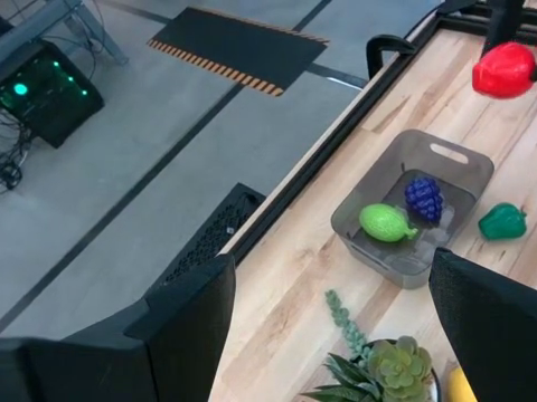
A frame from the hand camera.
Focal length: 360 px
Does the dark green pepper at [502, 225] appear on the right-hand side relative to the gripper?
Yes

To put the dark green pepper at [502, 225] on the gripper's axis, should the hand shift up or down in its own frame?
Down

